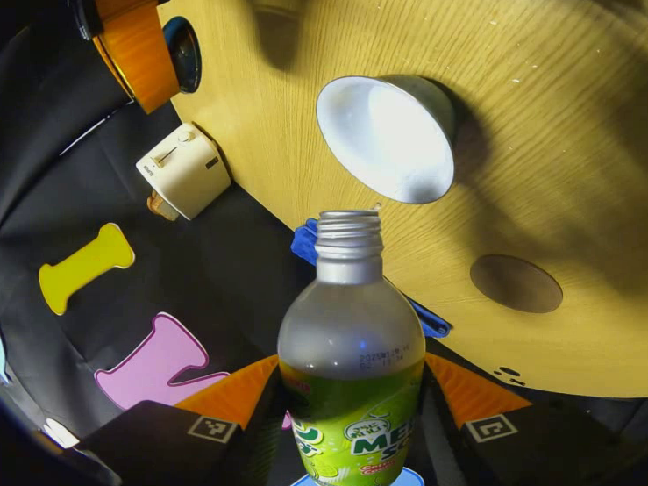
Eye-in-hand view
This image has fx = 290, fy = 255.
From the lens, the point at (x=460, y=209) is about 0.197 m away.
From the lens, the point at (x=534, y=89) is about 0.084 m away.
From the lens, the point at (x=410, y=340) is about 0.096 m away.
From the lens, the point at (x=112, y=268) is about 0.462 m away.
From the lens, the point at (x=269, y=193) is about 0.475 m away.
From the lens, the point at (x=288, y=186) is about 0.403 m away.
